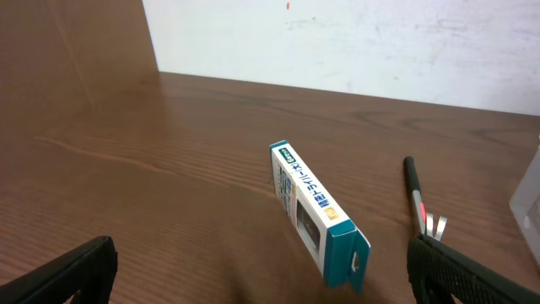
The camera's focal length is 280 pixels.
**Question:** Which way should the end effector shift to line up with the box located at (336, 241), left or right? Answer in a sentence.
**Answer:** Aligning the TCP with the box located at (336, 241) requires a shift to the right.

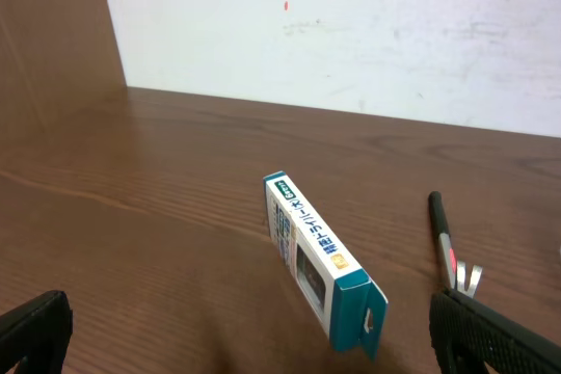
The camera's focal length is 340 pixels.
**Question:** Which way should the end effector shift to line up with the blue-and-white box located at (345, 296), left or right? Answer in a sentence.
**Answer:** Aligning the TCP with the blue-and-white box requires a shift to the right.

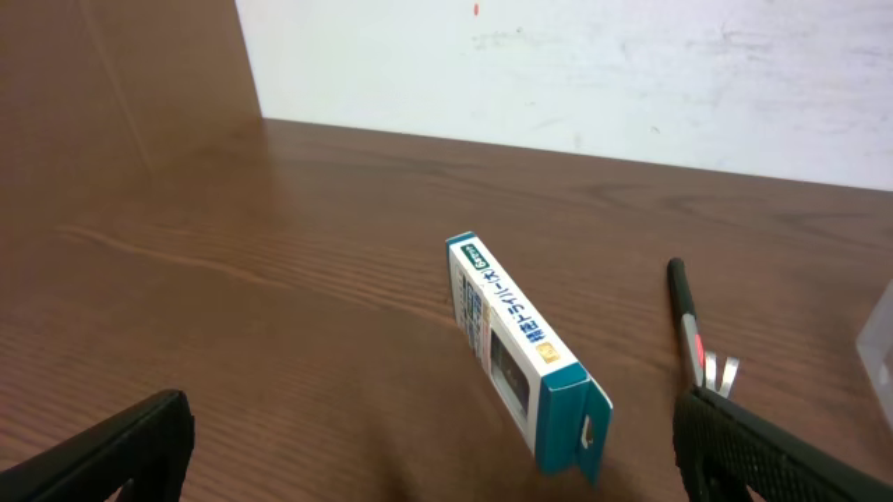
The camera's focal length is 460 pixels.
**Question:** Which way should the end effector shift to line up with the box located at (556, 402), left or right? Answer in a sentence.
**Answer:** Aligning the TCP with the box located at (556, 402) requires a shift to the right.

